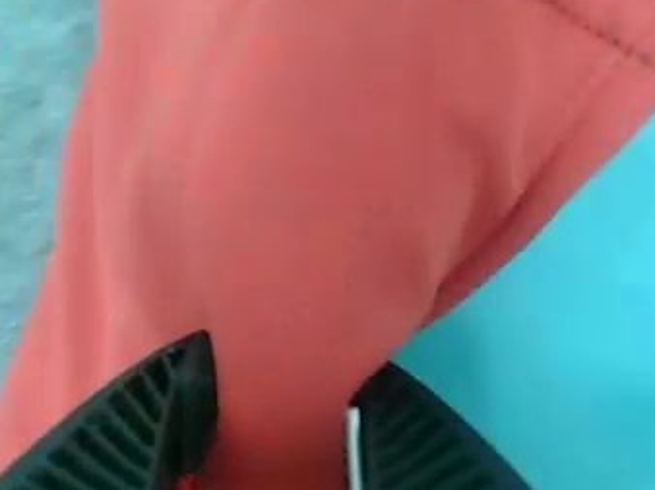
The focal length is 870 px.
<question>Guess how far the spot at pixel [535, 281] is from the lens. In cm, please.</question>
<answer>About 18.8 centimeters.</answer>
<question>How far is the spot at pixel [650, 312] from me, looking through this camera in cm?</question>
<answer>About 18.3 centimeters.</answer>
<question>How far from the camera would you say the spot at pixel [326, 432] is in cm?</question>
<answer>About 12.6 centimeters.</answer>
